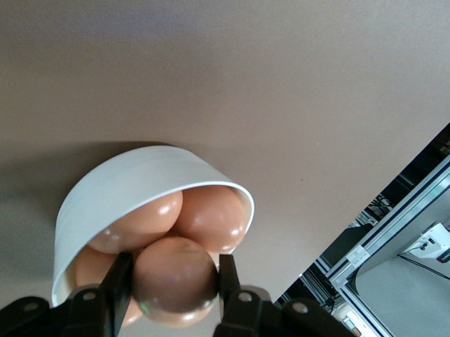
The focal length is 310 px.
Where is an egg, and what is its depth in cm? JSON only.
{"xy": [176, 280], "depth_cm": 13.4}
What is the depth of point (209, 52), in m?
0.154
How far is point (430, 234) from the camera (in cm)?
143.1
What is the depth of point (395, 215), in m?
1.024
